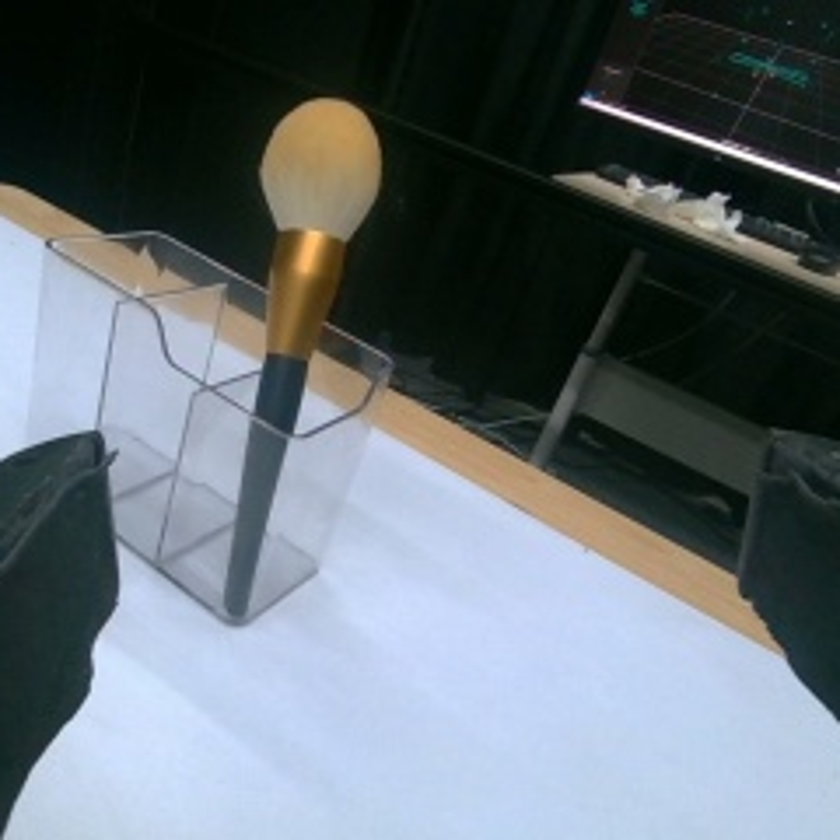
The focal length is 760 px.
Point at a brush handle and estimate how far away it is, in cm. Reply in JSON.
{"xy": [285, 372], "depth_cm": 28.1}
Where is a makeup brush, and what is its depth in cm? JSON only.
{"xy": [320, 159], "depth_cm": 26.8}
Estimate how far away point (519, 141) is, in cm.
205.0
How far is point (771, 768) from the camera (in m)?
0.310
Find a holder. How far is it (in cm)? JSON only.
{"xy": [152, 316], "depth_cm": 25.9}
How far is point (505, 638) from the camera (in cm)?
32.7
